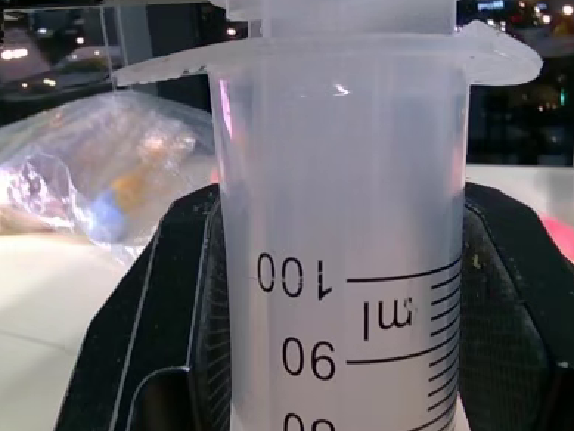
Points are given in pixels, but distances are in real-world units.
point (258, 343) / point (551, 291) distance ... 4 cm
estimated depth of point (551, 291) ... 7 cm
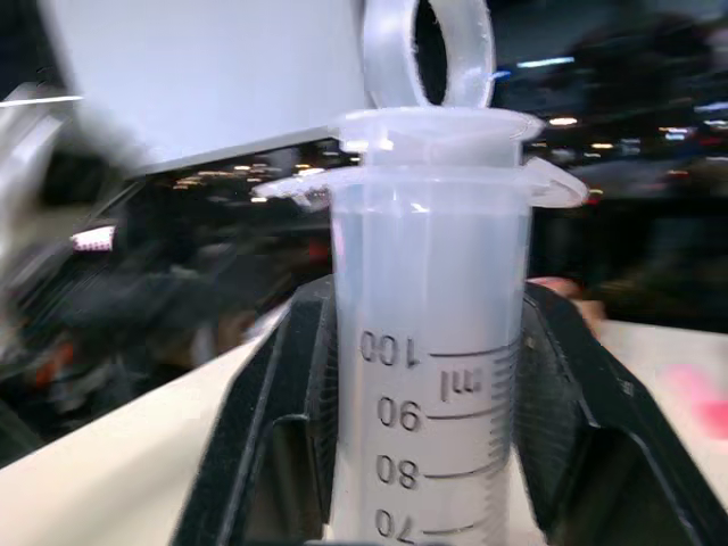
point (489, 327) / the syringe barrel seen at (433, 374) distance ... 1 cm
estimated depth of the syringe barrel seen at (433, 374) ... 7 cm
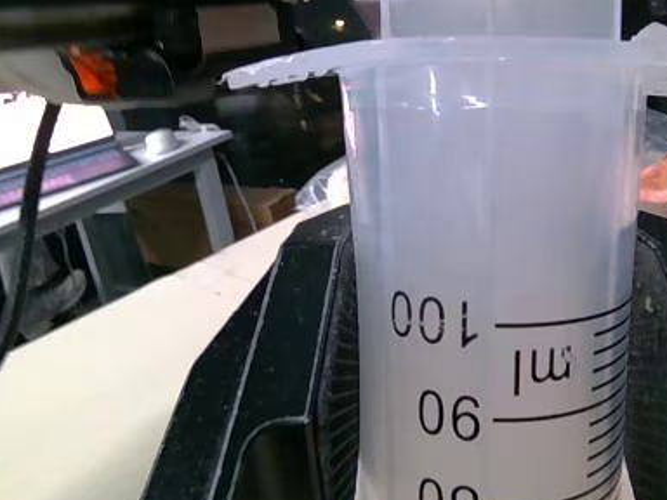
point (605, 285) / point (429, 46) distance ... 3 cm
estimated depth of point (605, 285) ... 7 cm
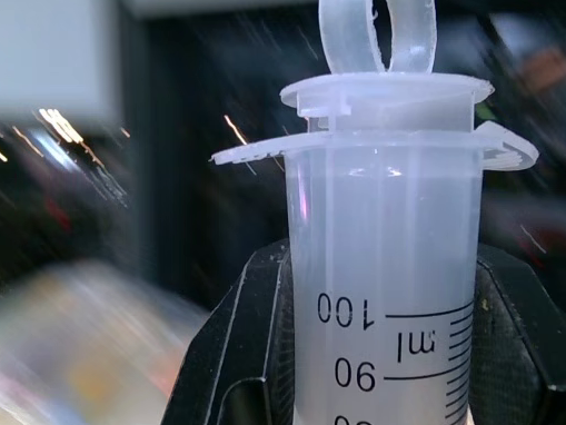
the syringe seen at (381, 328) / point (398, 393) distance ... 1 cm
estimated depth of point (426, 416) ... 7 cm
